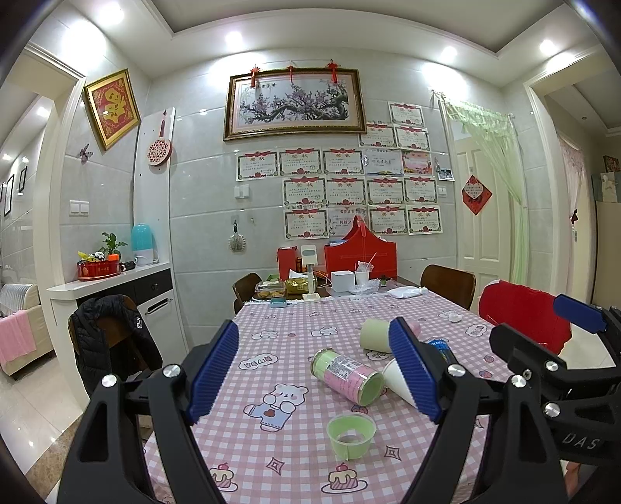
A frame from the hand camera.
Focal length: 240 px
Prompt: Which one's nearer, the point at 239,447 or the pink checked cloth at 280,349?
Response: the point at 239,447

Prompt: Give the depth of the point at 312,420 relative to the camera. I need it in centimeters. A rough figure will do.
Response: around 32cm

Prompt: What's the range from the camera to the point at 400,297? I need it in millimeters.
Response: around 927mm

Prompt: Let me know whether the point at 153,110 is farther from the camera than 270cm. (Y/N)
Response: N

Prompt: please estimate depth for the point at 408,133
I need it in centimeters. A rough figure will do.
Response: around 144cm

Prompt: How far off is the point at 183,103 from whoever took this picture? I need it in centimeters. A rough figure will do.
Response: around 136cm

